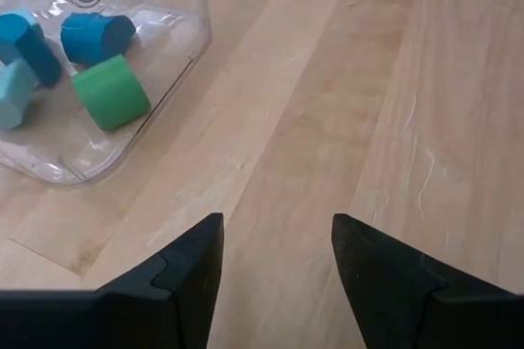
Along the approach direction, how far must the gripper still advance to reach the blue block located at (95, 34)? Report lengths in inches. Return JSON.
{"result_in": 4.2}

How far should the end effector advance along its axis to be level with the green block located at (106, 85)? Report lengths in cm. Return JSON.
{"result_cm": 7.0}

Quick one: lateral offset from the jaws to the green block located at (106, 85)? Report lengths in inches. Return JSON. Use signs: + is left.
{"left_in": 3.3}

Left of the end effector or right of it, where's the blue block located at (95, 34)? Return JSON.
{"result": "left"}

